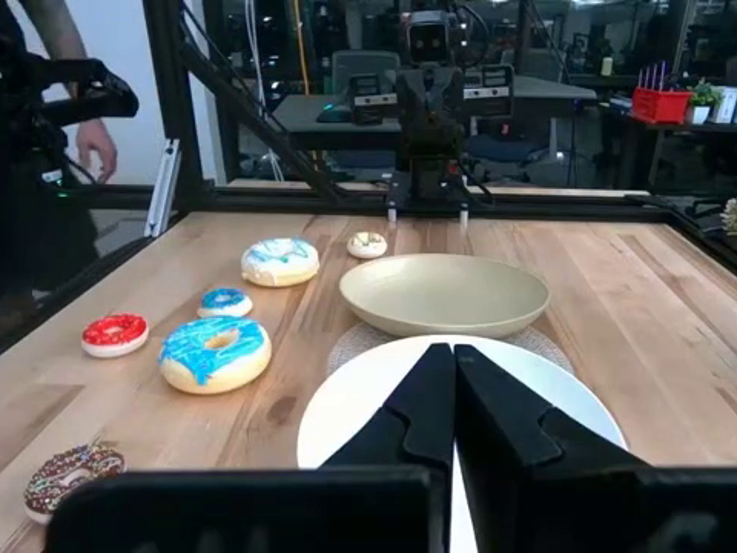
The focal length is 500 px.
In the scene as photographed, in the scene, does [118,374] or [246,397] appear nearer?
[246,397]

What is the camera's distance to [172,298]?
0.527m

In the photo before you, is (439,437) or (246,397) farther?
(246,397)

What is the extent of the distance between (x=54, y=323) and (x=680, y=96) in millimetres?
2613

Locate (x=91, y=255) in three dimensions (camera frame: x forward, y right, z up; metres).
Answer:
(0.691, -0.365, 0.028)

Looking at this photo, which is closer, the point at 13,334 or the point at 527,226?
the point at 13,334

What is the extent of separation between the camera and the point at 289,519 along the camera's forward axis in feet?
0.119

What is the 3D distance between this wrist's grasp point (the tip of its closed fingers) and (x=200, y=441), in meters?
0.279

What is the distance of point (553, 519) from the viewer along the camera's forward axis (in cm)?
5.0

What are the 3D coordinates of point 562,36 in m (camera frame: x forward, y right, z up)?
(3.152, 1.265, 1.564)

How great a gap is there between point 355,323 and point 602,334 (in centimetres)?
23.0

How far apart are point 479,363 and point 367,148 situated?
1147 mm

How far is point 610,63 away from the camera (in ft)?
10.256

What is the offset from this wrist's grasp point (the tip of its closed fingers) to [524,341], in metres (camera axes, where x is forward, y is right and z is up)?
(0.322, 0.118, -0.038)

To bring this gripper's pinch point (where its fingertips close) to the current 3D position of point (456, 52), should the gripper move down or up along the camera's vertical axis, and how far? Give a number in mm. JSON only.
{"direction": "up", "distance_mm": 269}

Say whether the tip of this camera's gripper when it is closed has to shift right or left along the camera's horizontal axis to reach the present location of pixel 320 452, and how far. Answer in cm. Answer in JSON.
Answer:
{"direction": "left", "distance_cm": 4.7}

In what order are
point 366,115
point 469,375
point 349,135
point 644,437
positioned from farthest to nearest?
point 349,135 → point 366,115 → point 644,437 → point 469,375

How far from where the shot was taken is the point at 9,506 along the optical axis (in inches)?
11.66

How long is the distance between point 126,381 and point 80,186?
0.574 meters

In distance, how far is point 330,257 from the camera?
24.64 inches

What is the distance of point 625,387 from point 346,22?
2618mm

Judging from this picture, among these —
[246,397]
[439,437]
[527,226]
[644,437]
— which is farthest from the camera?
[527,226]

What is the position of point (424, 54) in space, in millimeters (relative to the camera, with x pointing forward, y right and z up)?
(551, 63, 246)

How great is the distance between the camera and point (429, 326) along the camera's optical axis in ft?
1.281

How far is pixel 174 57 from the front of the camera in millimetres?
709

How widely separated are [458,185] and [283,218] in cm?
26.9

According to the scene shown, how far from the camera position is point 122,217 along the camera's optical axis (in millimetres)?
803
